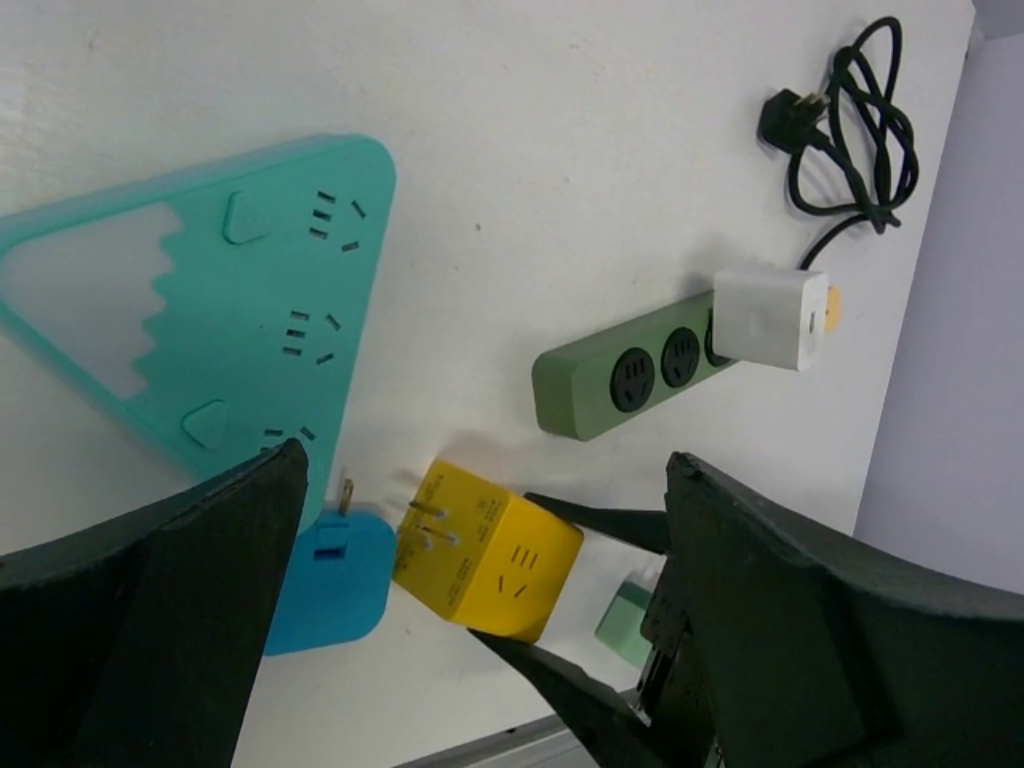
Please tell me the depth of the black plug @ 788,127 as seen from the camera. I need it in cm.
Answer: 42.6 centimeters
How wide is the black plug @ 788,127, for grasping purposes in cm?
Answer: 3.7 centimeters
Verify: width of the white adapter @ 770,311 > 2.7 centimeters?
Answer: yep
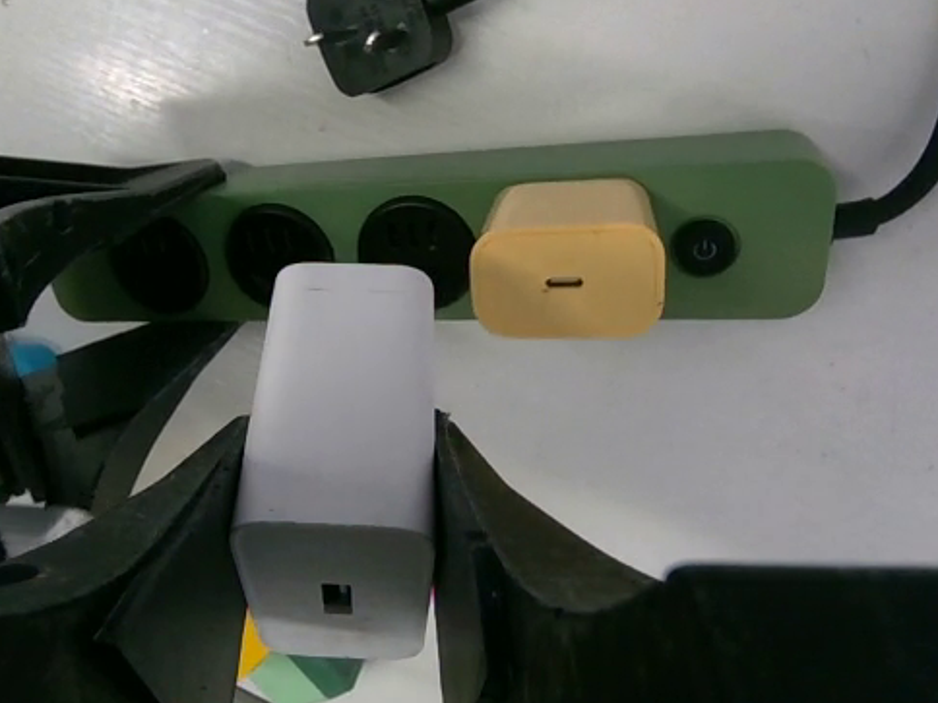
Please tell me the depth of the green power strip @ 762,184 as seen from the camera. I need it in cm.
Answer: 19.7 centimeters
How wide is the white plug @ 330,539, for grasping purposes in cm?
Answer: 3.0 centimeters
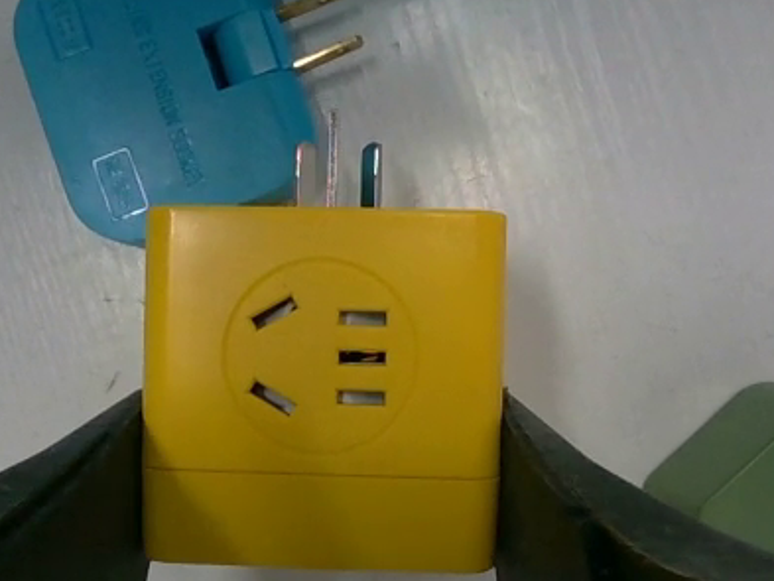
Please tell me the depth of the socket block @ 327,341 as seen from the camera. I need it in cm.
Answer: 12.2 centimeters
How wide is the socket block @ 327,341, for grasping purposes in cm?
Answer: 5.7 centimeters
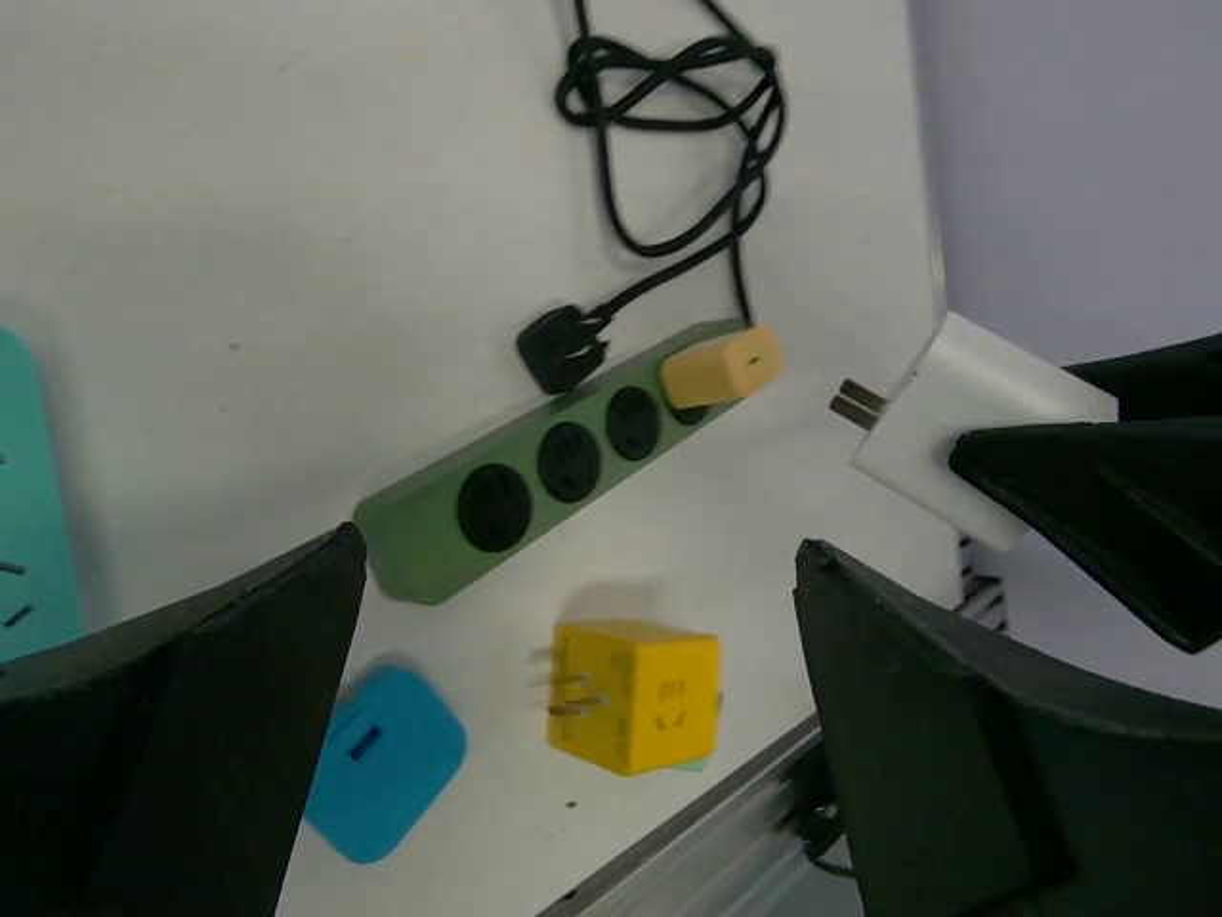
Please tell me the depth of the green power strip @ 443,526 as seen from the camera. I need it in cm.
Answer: 29.7 centimeters
